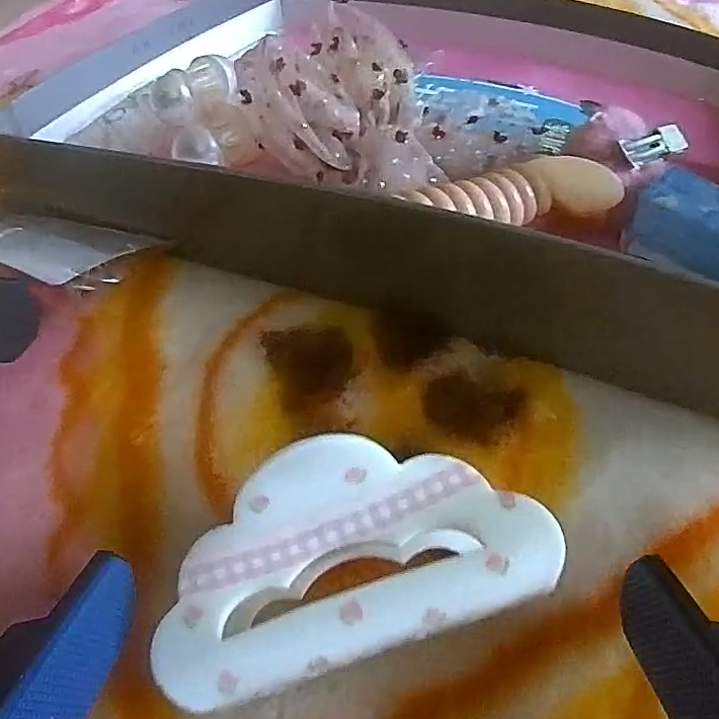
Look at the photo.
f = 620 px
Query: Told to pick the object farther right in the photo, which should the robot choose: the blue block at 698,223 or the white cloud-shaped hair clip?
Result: the blue block
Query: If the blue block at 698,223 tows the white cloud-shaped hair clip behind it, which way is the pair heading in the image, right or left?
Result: right
